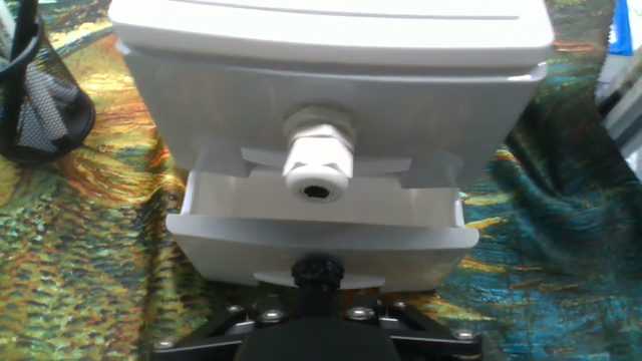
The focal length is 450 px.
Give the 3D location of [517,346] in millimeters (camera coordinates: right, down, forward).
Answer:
(129, 114, 305)

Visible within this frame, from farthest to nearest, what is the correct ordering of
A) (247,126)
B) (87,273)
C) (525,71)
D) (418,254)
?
(87,273) > (418,254) > (247,126) > (525,71)

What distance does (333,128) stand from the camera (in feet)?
0.620

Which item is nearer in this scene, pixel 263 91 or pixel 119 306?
pixel 263 91

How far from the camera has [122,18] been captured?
0.176 metres

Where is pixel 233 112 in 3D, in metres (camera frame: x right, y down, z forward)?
(-0.041, -0.029, 0.205)

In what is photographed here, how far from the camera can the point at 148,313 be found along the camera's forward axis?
310 millimetres

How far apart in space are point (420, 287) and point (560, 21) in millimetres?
244

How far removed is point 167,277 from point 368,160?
17.9cm

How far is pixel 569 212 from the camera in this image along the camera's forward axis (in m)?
0.326

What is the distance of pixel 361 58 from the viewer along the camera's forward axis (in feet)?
0.573

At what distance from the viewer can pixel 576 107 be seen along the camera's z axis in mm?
312

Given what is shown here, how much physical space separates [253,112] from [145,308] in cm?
18.6

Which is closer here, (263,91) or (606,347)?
(263,91)

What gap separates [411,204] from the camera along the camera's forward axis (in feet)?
0.983

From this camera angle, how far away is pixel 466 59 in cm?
17.5

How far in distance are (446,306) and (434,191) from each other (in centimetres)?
8.9
